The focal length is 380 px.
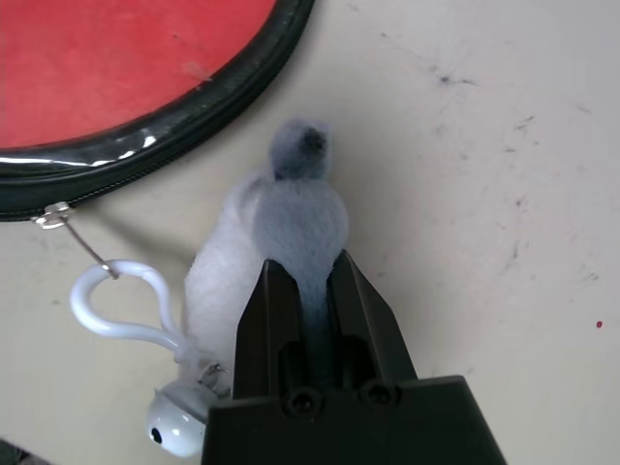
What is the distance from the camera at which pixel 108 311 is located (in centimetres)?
17.0

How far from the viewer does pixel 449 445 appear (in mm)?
60

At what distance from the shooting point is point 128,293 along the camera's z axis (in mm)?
171

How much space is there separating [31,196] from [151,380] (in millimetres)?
94

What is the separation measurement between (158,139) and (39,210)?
0.181ft

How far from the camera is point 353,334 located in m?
0.090

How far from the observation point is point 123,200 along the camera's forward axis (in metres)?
0.160

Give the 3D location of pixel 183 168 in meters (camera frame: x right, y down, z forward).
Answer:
(-0.052, -0.027, 0.164)

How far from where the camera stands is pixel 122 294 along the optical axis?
0.559ft

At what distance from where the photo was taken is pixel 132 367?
0.571 feet

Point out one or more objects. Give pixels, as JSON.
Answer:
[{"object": "grey fuzzy tag", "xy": [295, 218]}]

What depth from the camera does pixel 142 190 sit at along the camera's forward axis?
0.162 meters

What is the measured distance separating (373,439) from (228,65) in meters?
0.143

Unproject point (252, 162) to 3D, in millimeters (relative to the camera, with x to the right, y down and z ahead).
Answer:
(-23, -30, 167)
